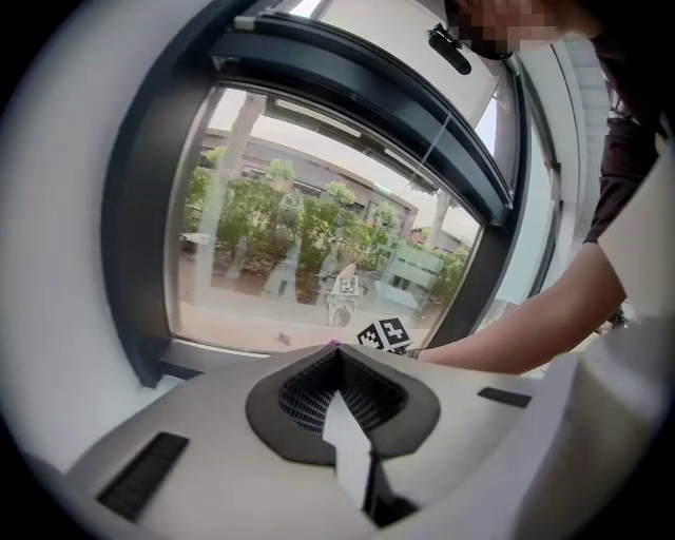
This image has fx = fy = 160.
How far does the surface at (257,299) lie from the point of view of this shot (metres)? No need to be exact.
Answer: 0.33 m
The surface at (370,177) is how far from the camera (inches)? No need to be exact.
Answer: 12 in
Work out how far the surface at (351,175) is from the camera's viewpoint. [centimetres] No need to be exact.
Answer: 30 cm
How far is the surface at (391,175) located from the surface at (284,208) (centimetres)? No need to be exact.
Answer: 24 cm
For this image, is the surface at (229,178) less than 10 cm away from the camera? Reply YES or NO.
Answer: NO
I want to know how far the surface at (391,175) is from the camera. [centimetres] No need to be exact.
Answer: 32 cm
